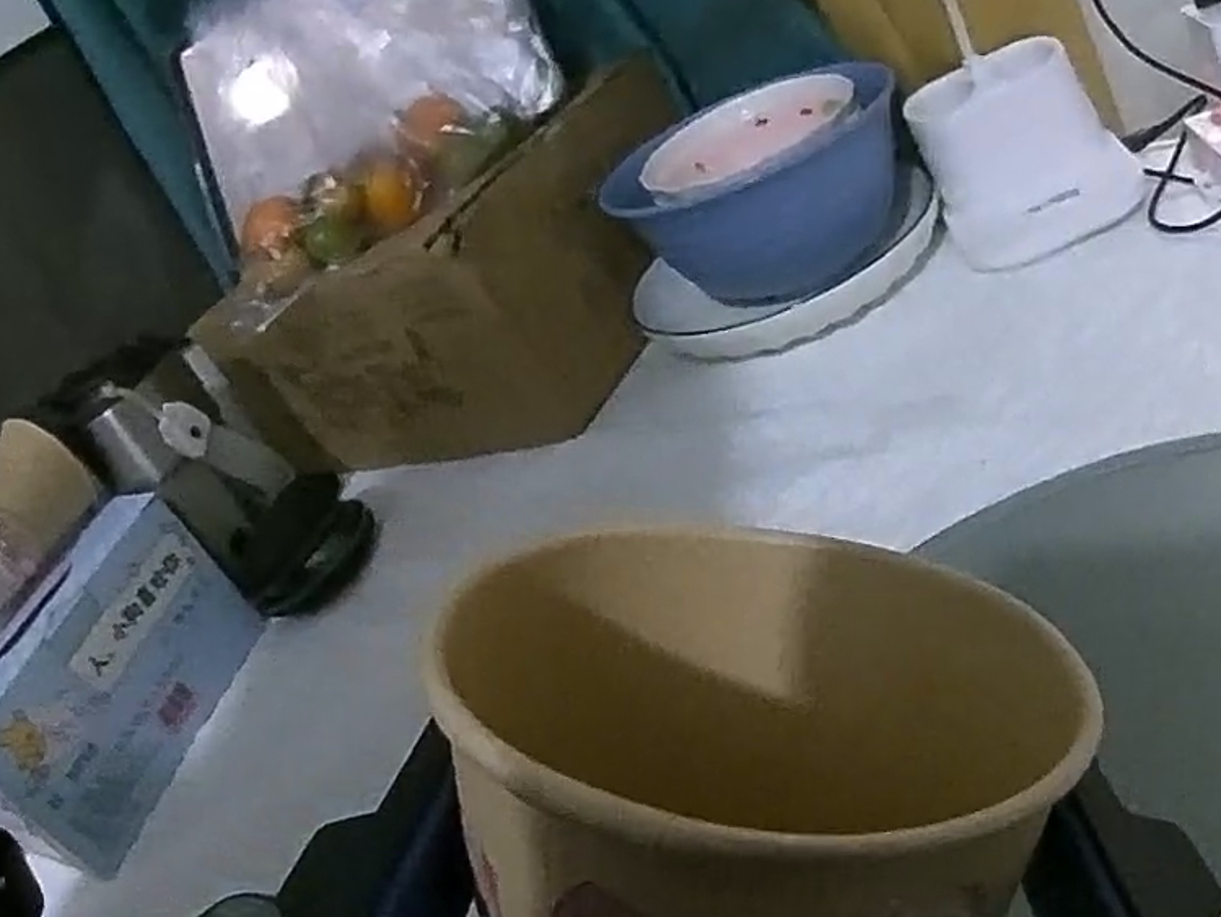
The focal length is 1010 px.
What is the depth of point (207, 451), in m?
0.49
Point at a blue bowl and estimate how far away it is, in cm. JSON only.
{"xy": [792, 228], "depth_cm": 46.7}
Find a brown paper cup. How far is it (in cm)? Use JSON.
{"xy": [764, 779], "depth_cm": 13.3}
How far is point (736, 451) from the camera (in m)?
0.44
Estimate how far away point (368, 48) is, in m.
0.53
